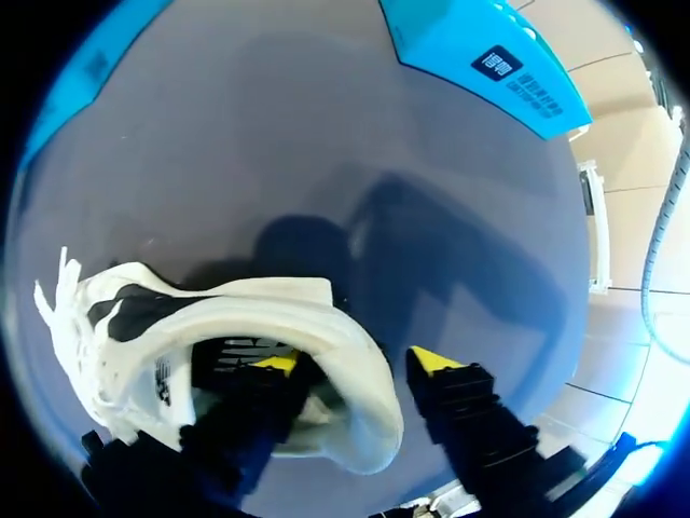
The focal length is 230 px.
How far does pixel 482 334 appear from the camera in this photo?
22.9 cm

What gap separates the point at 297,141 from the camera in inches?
6.19

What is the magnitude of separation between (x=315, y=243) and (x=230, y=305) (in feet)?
0.319

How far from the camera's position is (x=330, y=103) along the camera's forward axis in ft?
0.538

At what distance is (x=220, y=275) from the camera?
143mm

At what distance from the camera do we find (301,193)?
16.1 cm

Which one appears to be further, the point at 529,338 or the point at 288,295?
the point at 529,338

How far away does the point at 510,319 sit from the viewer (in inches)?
9.78

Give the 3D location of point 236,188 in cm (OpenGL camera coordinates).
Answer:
(-9.2, 5.8, -14.4)

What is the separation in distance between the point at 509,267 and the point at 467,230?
0.297 ft

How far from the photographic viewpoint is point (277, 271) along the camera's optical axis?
0.157m

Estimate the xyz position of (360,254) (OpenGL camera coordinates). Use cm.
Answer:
(0.0, 0.9, -17.8)

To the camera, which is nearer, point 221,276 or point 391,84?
point 221,276

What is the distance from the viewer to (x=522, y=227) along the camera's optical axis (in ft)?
0.833

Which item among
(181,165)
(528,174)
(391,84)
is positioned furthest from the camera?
(528,174)

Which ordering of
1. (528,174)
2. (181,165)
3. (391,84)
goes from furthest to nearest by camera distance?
(528,174), (391,84), (181,165)

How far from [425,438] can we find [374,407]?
0.714ft

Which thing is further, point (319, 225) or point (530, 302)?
point (530, 302)

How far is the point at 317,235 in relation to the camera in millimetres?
166

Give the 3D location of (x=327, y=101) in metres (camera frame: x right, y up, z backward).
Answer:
(-0.029, 0.146, -0.163)

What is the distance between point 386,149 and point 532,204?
10.01 inches

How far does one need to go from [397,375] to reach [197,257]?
0.645 ft

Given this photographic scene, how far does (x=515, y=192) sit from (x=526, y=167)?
7.5cm
